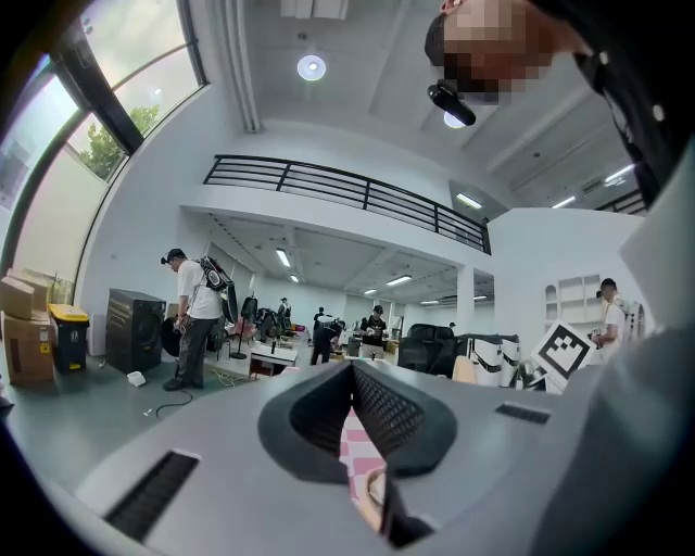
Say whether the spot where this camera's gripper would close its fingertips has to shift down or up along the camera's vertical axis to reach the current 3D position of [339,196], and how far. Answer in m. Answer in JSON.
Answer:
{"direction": "up", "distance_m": 1.495}

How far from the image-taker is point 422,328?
147.2cm

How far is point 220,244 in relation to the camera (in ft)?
11.357

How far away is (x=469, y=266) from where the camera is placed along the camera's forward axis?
2.774m

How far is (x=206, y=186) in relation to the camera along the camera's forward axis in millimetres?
2044

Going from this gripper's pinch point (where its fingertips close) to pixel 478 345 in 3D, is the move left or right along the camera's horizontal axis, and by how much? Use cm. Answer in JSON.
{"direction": "right", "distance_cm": 176.2}

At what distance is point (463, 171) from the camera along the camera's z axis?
3505 mm

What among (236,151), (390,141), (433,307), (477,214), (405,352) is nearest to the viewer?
(405,352)

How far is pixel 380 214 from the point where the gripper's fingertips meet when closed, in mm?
2727

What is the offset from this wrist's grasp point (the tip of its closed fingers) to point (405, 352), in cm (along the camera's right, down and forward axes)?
(54.3, 66.1, 133.9)

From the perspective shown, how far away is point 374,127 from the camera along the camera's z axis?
312.9cm

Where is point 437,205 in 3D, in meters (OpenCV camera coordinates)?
(1.888, -1.556, 3.061)

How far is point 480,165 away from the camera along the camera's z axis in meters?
3.843

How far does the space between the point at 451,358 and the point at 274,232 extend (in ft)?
13.125

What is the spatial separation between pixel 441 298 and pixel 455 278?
2.187 meters

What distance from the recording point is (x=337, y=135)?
9.923 feet

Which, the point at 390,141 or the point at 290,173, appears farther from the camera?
the point at 390,141

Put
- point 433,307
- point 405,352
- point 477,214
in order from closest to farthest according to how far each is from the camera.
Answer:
1. point 405,352
2. point 477,214
3. point 433,307

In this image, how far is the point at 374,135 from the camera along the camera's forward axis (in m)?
3.063

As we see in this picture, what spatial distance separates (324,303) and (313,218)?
14.179 feet

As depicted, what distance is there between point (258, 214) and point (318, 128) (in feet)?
8.712

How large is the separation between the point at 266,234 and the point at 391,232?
270.3 cm

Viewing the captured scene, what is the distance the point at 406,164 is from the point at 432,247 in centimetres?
220.0

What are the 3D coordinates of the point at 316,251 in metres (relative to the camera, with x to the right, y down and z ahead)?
(-0.781, -0.668, 3.917)

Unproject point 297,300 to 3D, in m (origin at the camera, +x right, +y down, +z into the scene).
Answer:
(-1.951, 0.824, 5.995)

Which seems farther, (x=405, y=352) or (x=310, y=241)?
(x=310, y=241)

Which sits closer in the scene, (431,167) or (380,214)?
(380,214)
